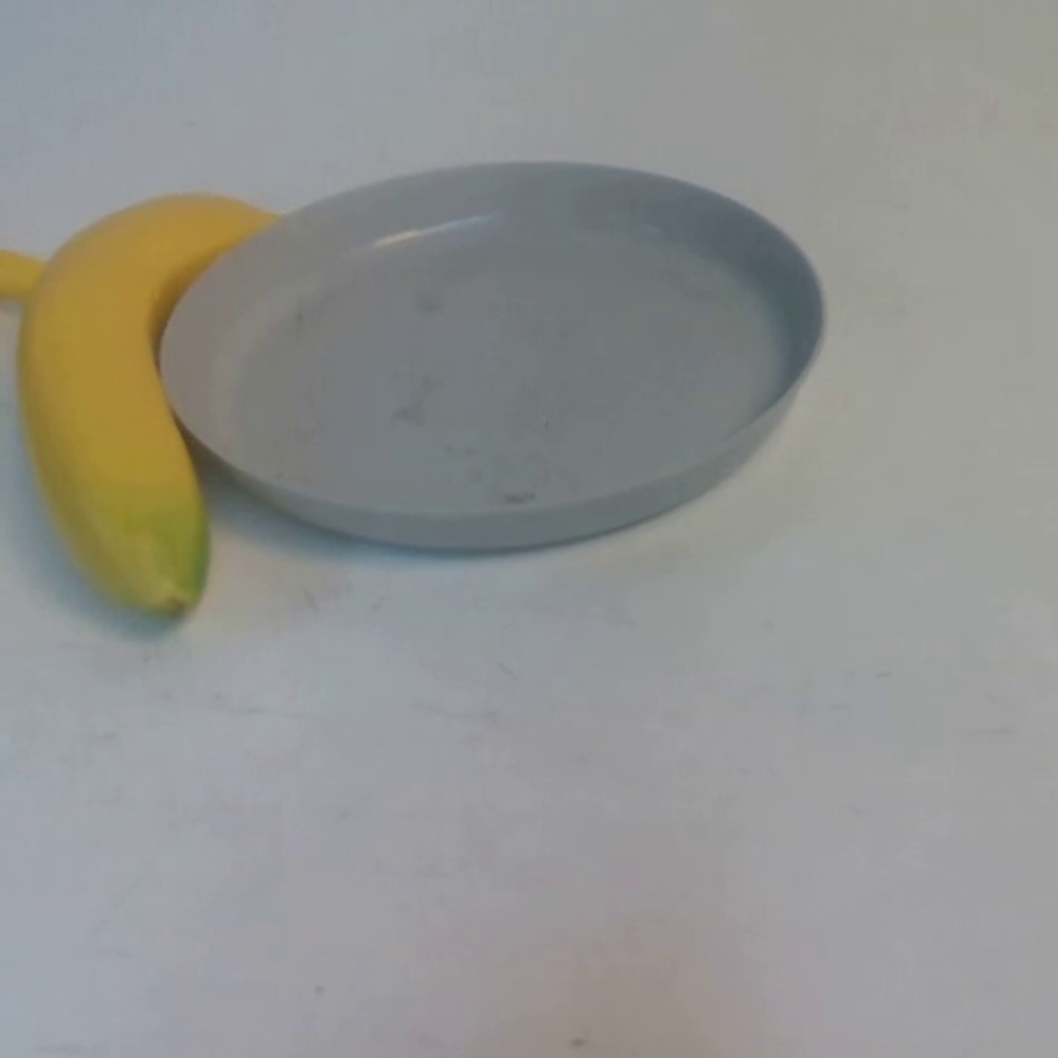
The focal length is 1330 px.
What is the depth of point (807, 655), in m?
0.289
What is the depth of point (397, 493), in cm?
32.4
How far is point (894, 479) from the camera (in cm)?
33.4
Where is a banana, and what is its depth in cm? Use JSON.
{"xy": [112, 457], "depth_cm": 29.6}
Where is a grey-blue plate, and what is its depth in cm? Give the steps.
Location: (506, 355)
Opposite edges: (161, 371), (815, 343)
Span in the image = √((815 - 161)² + (371 - 343)²) = 655 px
Actual span ≈ 16.4 cm
Distance = focal length × actual span / span in the image = 1330 × 16.4 / 655 = 33.3 cm
